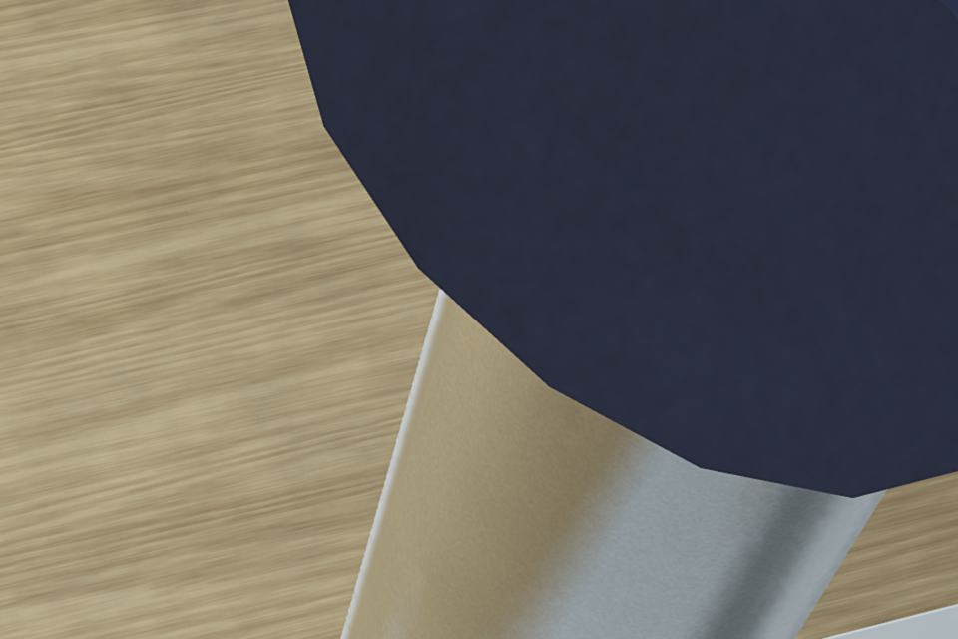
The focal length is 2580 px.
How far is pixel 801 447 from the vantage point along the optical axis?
0.294m

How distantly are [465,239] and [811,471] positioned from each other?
0.049 meters

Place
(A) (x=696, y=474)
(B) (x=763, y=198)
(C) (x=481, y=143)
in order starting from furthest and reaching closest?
(A) (x=696, y=474), (C) (x=481, y=143), (B) (x=763, y=198)

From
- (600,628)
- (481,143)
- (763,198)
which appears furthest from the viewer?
(600,628)

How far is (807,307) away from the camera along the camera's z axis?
0.906 feet

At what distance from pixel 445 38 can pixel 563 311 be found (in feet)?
0.128

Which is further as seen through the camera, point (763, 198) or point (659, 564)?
point (659, 564)

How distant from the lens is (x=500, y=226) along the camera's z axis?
0.300 metres

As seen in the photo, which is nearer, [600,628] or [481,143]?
[481,143]

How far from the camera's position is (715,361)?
29.3 centimetres

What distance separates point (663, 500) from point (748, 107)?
0.104 metres

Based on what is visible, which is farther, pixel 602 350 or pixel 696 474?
pixel 696 474

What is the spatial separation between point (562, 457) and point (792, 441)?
0.067 meters

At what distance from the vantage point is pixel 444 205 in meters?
0.304

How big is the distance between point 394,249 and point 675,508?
148.1 cm

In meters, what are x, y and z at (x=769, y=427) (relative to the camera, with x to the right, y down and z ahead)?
(0.033, 0.012, 0.295)

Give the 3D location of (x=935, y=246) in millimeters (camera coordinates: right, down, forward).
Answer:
(46, -7, 258)

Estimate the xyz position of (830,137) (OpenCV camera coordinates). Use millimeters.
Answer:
(35, -18, 256)

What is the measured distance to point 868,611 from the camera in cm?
163.5

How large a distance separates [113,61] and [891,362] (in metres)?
1.720

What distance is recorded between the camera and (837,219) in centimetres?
26.4

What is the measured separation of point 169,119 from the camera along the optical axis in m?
1.913

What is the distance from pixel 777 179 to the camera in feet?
0.871
